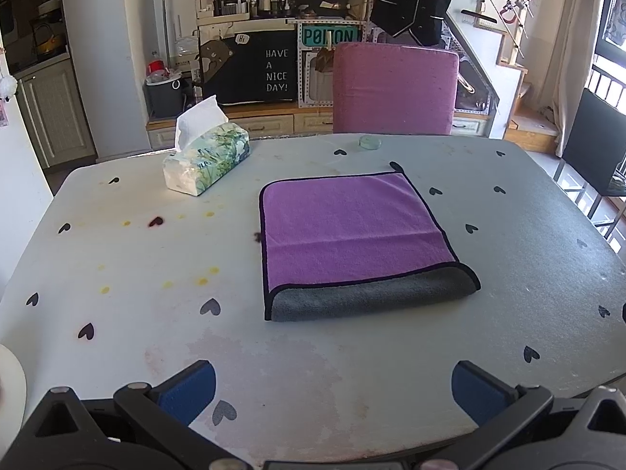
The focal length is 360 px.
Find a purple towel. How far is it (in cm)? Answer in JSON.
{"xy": [349, 228], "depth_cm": 56.6}
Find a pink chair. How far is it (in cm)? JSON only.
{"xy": [395, 89], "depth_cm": 182.8}
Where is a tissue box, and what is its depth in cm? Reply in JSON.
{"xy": [208, 161], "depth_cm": 59.8}
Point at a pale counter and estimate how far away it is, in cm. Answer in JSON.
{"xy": [143, 276], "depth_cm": 48.6}
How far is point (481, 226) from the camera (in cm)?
59.9
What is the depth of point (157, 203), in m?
0.60
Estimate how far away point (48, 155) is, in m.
1.89
